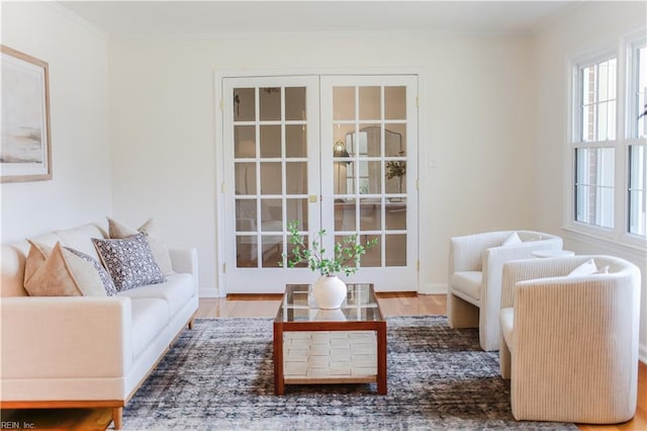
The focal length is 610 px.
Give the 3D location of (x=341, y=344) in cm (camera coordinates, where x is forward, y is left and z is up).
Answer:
(410, -12, -87)

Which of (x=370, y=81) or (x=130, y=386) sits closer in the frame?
(x=130, y=386)

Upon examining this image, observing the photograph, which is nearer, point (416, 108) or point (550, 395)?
point (550, 395)

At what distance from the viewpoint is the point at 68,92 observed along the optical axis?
475 cm

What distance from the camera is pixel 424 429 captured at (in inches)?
113

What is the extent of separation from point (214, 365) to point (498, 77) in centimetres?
376

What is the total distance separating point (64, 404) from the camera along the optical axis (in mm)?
2871

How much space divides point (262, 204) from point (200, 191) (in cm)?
59

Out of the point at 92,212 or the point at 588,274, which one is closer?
the point at 588,274

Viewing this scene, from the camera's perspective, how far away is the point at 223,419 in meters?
2.99

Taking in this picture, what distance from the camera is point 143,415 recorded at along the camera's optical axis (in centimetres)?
304

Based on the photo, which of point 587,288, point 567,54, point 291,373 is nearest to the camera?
point 587,288

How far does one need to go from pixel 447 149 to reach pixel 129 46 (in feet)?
10.2

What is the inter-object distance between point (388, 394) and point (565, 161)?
2.77m

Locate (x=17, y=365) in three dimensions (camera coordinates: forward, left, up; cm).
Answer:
(285, 143, -70)

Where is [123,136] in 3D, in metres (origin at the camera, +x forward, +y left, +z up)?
(5.73, 1.87, 0.74)

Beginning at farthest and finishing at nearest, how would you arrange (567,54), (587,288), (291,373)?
(567,54) → (291,373) → (587,288)

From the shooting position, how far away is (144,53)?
5676 mm

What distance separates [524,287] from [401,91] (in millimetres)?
3254

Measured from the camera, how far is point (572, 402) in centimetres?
289

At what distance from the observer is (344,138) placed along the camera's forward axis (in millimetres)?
5762

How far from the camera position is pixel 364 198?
5805mm

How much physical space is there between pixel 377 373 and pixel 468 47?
356 centimetres
